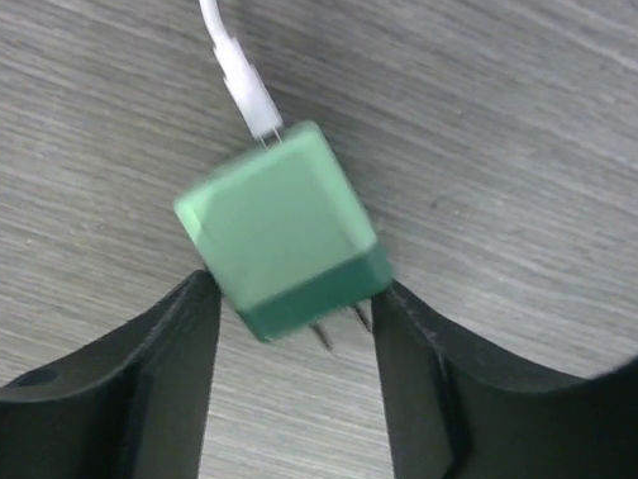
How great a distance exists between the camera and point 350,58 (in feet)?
0.425

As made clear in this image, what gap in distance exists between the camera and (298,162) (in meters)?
0.114

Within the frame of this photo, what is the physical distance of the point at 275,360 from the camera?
0.163m

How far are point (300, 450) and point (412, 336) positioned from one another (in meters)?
0.101

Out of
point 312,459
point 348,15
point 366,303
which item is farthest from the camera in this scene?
point 312,459

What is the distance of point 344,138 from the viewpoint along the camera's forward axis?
0.137 m

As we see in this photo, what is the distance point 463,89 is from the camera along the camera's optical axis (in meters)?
0.133

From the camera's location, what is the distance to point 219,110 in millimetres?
133

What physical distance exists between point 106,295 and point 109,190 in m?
0.034

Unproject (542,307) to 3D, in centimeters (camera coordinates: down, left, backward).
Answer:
(2.1, -7.1, -15.9)

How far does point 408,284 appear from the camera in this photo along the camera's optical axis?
154mm

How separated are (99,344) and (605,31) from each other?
0.142 metres

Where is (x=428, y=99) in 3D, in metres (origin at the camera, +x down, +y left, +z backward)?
(-0.038, -0.030, -0.134)

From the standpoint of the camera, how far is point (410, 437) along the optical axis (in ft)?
0.326

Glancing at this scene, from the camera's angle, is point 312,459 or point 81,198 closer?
point 81,198

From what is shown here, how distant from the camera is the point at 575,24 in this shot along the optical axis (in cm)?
12.8

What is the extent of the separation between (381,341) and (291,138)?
5.6 cm

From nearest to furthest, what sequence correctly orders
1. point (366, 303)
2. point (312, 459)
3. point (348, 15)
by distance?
point (348, 15)
point (366, 303)
point (312, 459)

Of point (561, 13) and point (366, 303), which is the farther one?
point (366, 303)

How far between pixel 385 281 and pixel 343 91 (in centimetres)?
5.2

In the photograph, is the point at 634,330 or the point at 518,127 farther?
the point at 634,330

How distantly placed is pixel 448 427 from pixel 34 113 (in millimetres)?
128

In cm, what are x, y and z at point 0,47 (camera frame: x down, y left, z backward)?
(-5.0, 8.3, -12.5)
